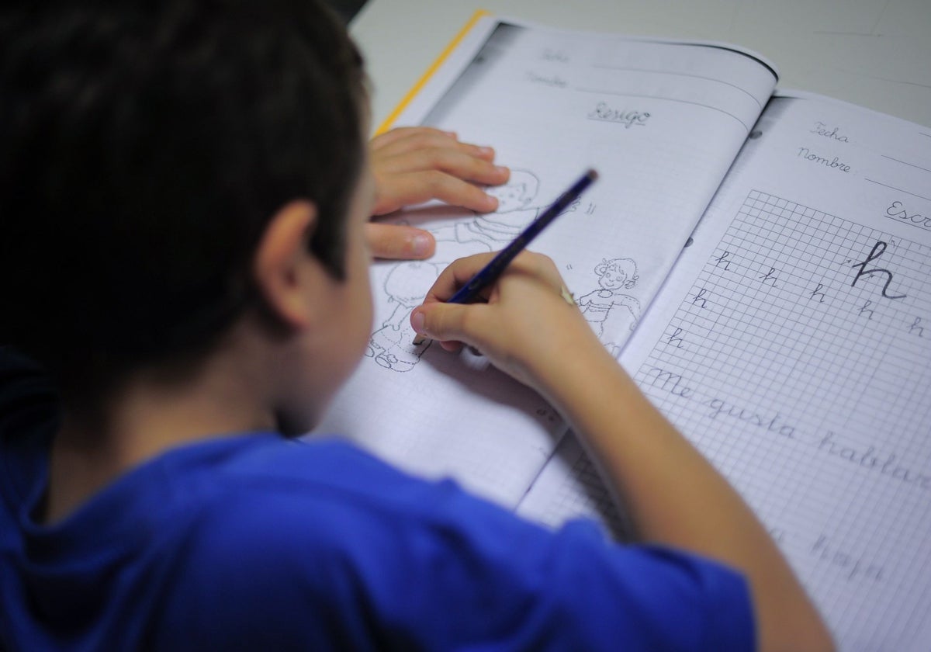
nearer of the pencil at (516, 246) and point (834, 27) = the pencil at (516, 246)
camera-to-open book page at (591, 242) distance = 60 centimeters
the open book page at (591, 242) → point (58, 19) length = 29 centimeters
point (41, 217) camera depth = 42 centimeters
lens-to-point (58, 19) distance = 41 centimeters
